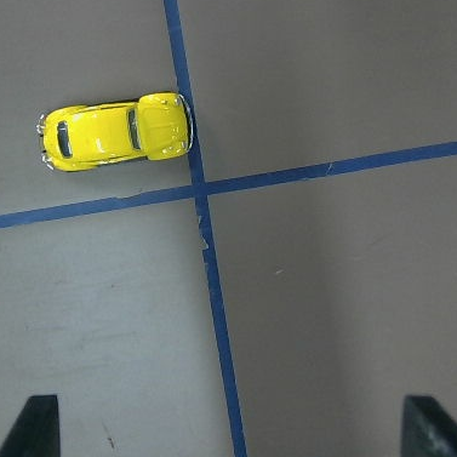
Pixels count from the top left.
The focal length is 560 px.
Expressed in the hand's own frame, the displacement to the car at (x=115, y=132) is 0.061 meters left, 0.082 meters up and 0.240 meters forward.
